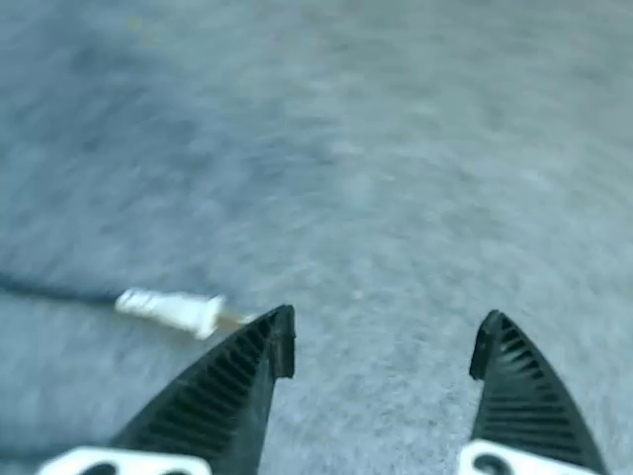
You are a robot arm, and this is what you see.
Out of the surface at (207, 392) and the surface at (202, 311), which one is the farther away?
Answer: the surface at (202, 311)
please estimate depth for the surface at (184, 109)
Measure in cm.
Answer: 19.1 cm
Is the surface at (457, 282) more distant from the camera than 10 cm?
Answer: yes
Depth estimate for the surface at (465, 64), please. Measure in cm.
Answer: 21.7 cm
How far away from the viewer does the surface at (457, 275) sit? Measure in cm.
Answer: 21.2 cm
